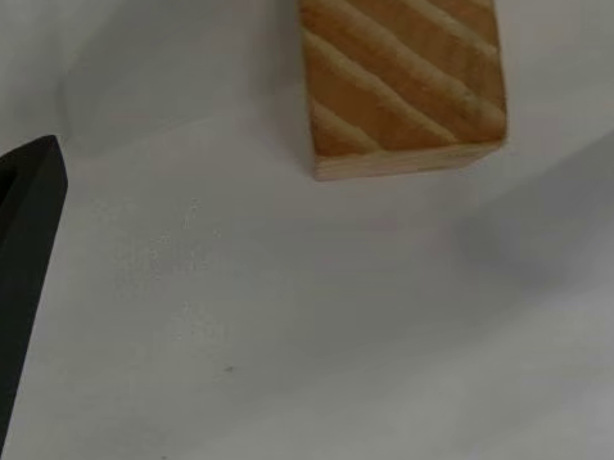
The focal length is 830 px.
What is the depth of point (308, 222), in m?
0.142
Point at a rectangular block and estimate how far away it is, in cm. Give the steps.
Pixel: (397, 28)
Opposite edges: (301, 37), (497, 17)
Span in pixels = √((497 - 301)² + (37 - 17)²) = 197 px
True span ≈ 2.4 cm
Distance from the camera = focal length × true span / span in pixels = 830 × 2.4 / 197 = 10.1 cm
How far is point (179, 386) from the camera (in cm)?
16.9
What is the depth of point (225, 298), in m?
0.153
